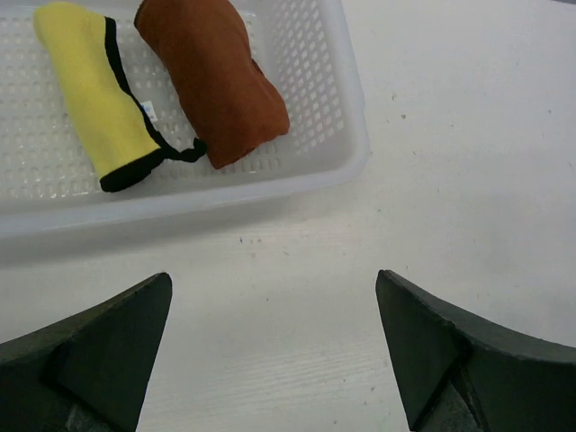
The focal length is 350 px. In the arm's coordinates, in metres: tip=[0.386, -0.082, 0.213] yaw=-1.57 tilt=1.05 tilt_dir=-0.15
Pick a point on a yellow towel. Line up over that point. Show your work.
Yellow towel: pixel (124, 148)
Where the gripper would land: (230, 281)
Error right in the image ≈ -0.092 m
Error up in the image ≈ 0.101 m
Image right, in the arm's axes = (cos(yaw), sin(yaw)) = (cos(-1.57), sin(-1.57)) = (0.001, -1.000)
Image up, in the arm's axes = (-sin(yaw), cos(yaw)) = (1.000, 0.001)
Move = error right × image right + error up × image up = -0.092 × (0.001, -1.000) + 0.101 × (1.000, 0.001) = (0.101, 0.092) m
Goal = tip + move = (0.386, -0.082) + (0.101, 0.092) = (0.487, 0.010) m
Distance to move = √(0.101² + 0.092²) = 0.137 m
Already lined up (within 0.02 m)? 0.137 ≥ 0.02, so no
